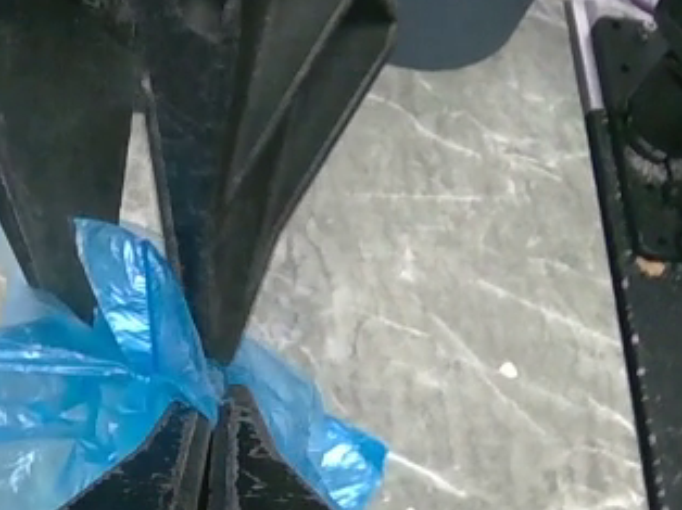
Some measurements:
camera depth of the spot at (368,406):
0.47 meters
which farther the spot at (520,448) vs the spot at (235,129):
The spot at (520,448)
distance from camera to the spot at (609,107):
0.61 meters
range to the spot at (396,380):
0.48 meters
